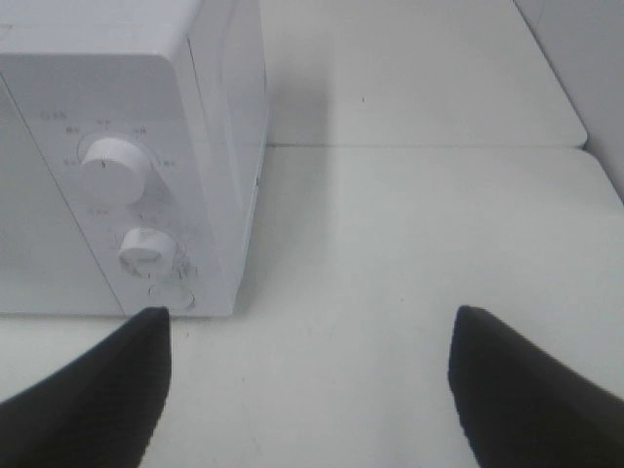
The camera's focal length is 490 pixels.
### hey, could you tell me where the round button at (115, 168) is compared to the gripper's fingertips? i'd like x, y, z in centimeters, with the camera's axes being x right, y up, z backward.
(-11.0, 5.8, -15.2)

